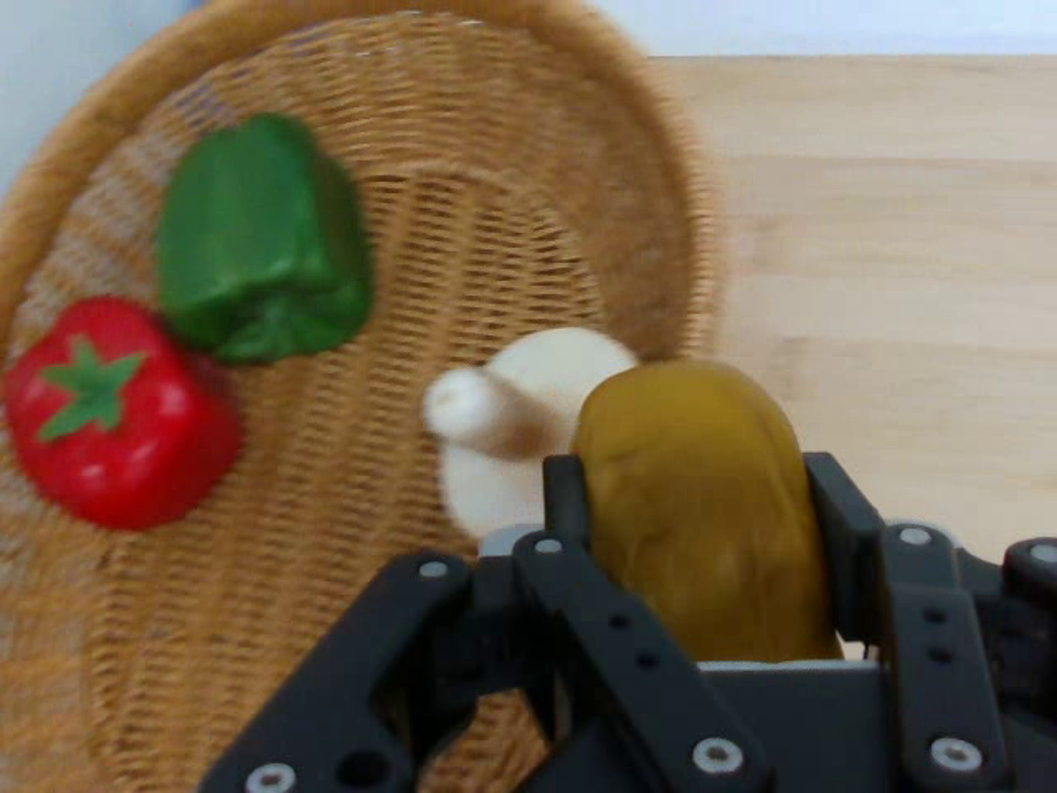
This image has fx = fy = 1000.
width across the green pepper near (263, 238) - 81 millimeters
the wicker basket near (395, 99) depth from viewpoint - 403 millimeters
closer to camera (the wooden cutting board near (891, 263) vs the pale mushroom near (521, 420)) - the pale mushroom
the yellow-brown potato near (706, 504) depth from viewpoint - 170 millimeters
